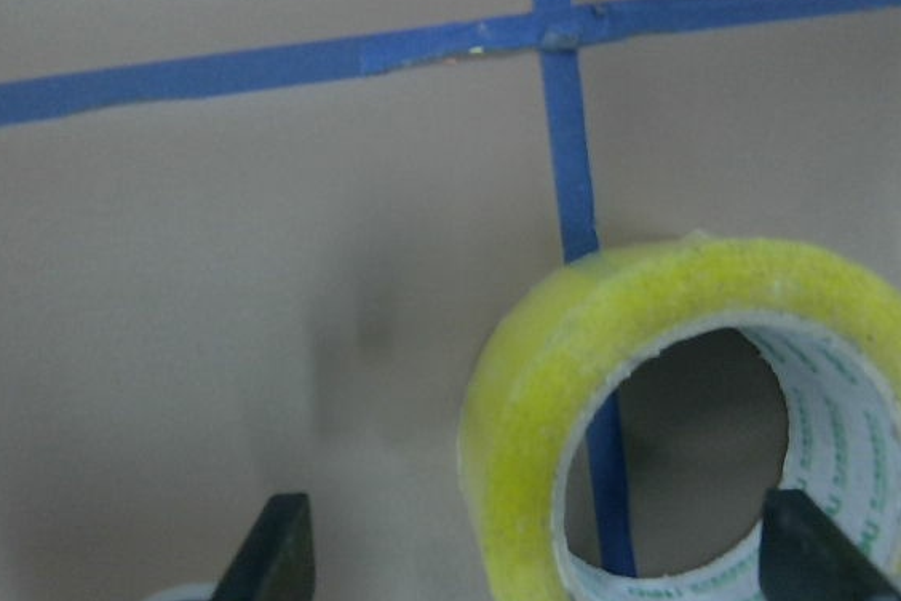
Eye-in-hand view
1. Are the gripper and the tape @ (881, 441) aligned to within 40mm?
nope
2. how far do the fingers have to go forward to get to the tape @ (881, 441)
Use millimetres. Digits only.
13
